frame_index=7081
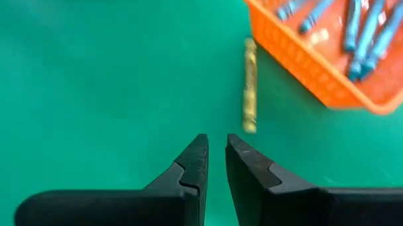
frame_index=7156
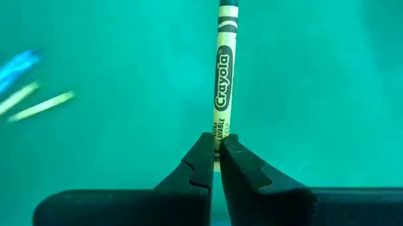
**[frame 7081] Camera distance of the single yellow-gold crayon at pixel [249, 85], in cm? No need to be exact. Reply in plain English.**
Approximately 18 cm.

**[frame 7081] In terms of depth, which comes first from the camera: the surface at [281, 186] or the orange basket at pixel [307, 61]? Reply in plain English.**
The surface at [281, 186] is in front.

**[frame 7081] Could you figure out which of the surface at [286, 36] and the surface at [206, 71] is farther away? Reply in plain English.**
The surface at [206, 71] is farther.

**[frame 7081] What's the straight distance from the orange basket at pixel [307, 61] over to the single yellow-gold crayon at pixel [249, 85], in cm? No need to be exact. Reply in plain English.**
About 5 cm apart.

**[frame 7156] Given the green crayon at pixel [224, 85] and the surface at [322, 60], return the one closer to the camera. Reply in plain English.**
The green crayon at pixel [224, 85] is closer to the camera.

